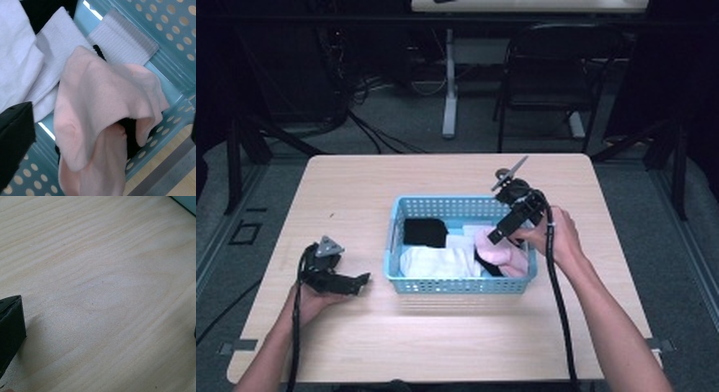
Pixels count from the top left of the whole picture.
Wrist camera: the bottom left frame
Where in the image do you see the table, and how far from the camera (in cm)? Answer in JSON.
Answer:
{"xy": [84, 257], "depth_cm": 14.9}

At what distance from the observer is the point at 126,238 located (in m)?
0.16

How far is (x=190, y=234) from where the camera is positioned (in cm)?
16.9

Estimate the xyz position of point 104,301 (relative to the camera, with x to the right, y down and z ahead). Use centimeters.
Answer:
(0.5, 0.6, 13.6)

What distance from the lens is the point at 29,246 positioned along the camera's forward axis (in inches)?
5.84

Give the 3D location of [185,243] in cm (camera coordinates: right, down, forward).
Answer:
(8.1, -4.7, 16.5)

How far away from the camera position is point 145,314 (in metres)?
0.14

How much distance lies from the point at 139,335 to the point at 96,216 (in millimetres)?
114

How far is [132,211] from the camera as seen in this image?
17.4 centimetres

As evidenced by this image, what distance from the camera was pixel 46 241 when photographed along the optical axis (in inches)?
5.99

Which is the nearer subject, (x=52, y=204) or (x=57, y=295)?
(x=57, y=295)

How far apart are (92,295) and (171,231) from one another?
0.10 m

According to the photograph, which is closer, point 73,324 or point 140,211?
point 73,324

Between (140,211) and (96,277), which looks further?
(140,211)

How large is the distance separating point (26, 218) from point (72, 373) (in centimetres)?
13.9

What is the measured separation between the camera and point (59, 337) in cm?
12.3

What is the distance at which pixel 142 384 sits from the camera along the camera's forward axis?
11.6 cm

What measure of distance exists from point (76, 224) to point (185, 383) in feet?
0.50
